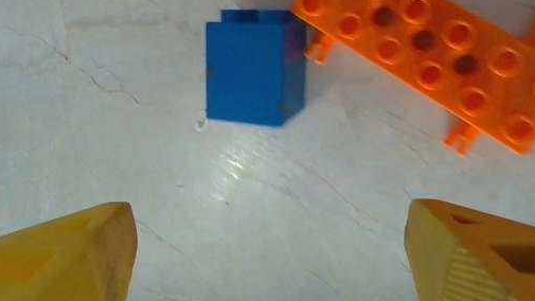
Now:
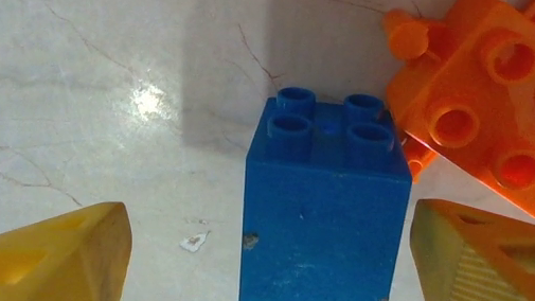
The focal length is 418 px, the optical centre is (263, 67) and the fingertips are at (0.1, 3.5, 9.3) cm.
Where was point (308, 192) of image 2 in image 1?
[235, 39]
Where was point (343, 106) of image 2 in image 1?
[270, 11]
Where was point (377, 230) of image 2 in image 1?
[270, 58]
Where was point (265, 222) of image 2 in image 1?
[216, 60]
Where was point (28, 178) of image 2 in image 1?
[111, 86]
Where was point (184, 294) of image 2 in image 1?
[196, 165]
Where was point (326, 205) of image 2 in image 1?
[245, 45]
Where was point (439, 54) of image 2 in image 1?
out of view
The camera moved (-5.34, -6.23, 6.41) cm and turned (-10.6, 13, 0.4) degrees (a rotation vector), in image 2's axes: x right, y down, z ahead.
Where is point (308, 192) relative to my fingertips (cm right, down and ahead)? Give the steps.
Same point in image 1: (235, 39)
Lens distortion: small
With the camera's turn undone = (235, 39) rotated by (10.6, -13, -0.4) degrees = (133, -43)
Parallax in y = -43 - 192 = -235 px
Pixels from centre = -43 - 67 = -110 px
Depth = (focal length × move down - pixels from centre × move ahead) / parallax = (418 × (-6.23) - (-110) × 6.41) / (-235) = (-2604.14 - (-705.1)) / (-235) = -1899.04 / (-235) = 8.1 cm
Right of the camera = (x - centre x) × depth / focal length = (308 - 263) × 8.1 / 418 = 0.9 cm
Down from the camera = (y - centre y) × depth / focal length = (192 - 67) × 8.1 / 418 = 2.4 cm
From the fingertips = (right, down, depth) - fingertips = (0.9, 2.4, 8.1) - (0.1, 3.5, 9.3) = (0.8, -1.1, -1.2) cm
Is that point where the fingertips would close? maybe
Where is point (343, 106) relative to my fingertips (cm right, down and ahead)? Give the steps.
Same point in image 1: (270, 11)
Lens distortion: small
With the camera's turn undone = (270, 11) rotated by (10.6, -13, -0.4) degrees = (171, -73)
Parallax in y = -73 - 106 = -179 px
Pixels from centre = -73 - 67 = -140 px
Depth = (focal length × move down - pixels from centre × move ahead) / parallax = (418 × (-6.23) - (-140) × 6.41) / (-179) = (-2604.14 - (-897.4)) / (-179) = -1706.74 / (-179) = 9.5 cm
Right of the camera = (x - centre x) × depth / focal length = (343 - 263) × 9.5 / 418 = 1.8 cm
Down from the camera = (y - centre y) × depth / focal length = (106 - 67) × 9.5 / 418 = 0.9 cm
From the fingertips = (right, down, depth) - fingertips = (1.8, 0.9, 9.5) - (0.1, 3.5, 9.3) = (1.7, -2.6, 0.2) cm
Is that point where the fingertips would close? no
